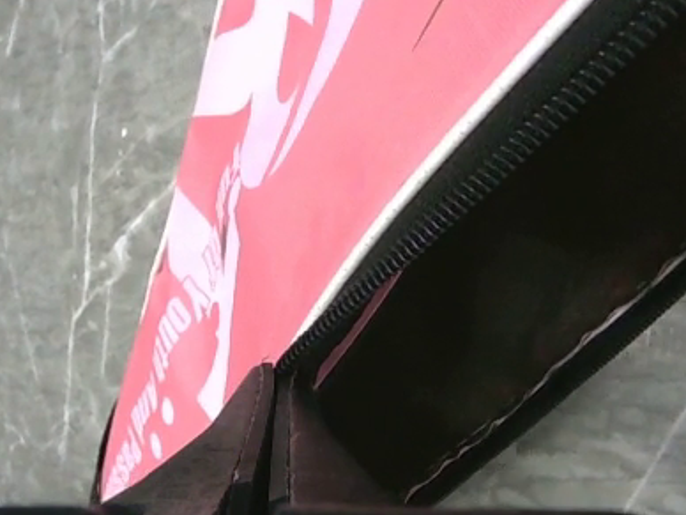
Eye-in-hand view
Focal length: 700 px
Prompt: Less than 10 centimetres between the lens and the point at (329, 476)?
1) Yes 2) No
Response: 1)

Prompt: For the log: distance between the point at (115, 78) and the point at (211, 436)?
1) 27.0 centimetres 2) 12.3 centimetres
Response: 1)

Prompt: How far is the point at (57, 121) from the point at (73, 18)?
1) 20.7 centimetres 2) 5.4 centimetres 3) 10.6 centimetres 4) 2.8 centimetres
Response: 2)

Prompt: Which one is farther, camera-wise: the point at (115, 78) or the point at (591, 241)?
1) the point at (115, 78) 2) the point at (591, 241)
Response: 1)

Prompt: how far away is the point at (73, 18) from the camera in this shot
1) 54.1 centimetres 2) 21.3 centimetres 3) 33.9 centimetres
Response: 3)

Prompt: distance camera the point at (57, 121)
1) 21.2 centimetres 2) 36.3 centimetres
Response: 2)

Prompt: Is the point at (211, 436) farther from the camera than the point at (137, 197), or is it the other way around?
1) the point at (211, 436) 2) the point at (137, 197)
Response: 2)

Prompt: How far from the point at (329, 476) is the point at (137, 197)?
1) 15.4 centimetres 2) 49.7 centimetres 3) 8.6 centimetres 4) 27.7 centimetres
Response: 4)

